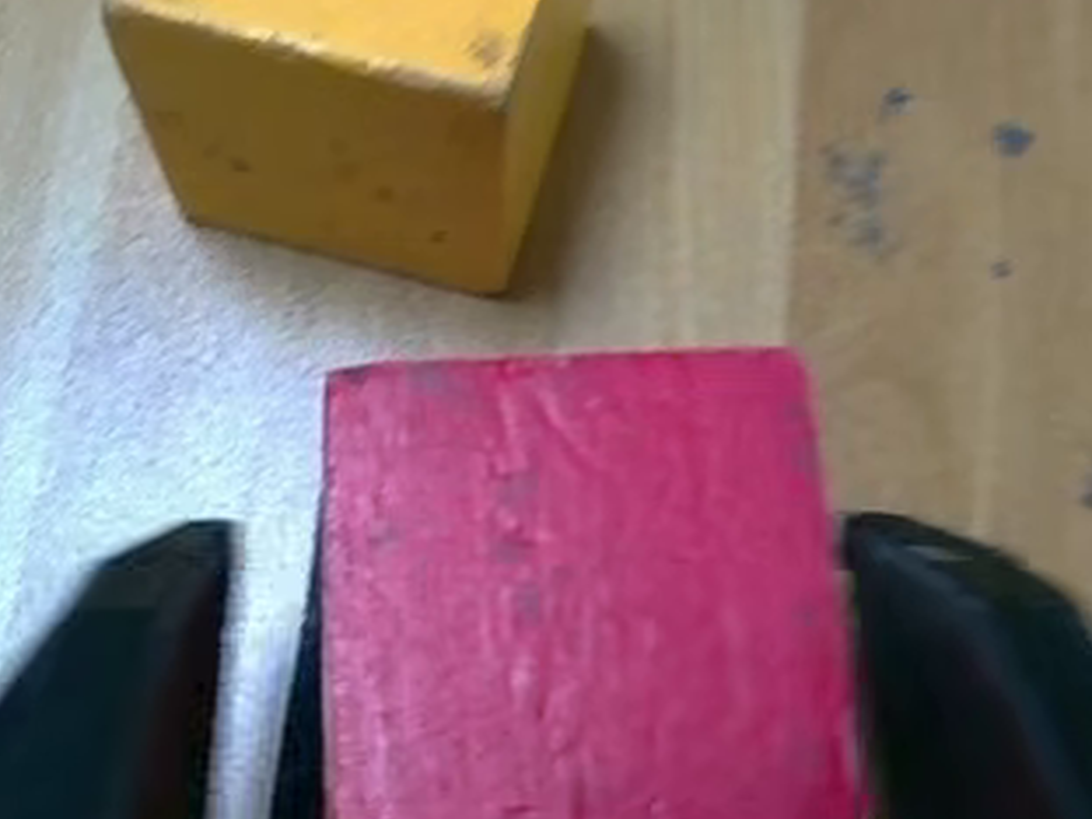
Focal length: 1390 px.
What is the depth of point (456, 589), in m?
0.107
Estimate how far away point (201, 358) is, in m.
0.157
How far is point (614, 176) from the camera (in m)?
0.162
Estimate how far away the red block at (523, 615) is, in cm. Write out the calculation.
Physical size ≈ 4.0 cm
Edge pixels: (324, 622), (841, 604)
Apparent size = √((841 - 324)² + (622 - 604)²) = 517 px
Depth = focal length × physical size / apparent size = 1390 × 4.0 / 517 = 10.8 cm
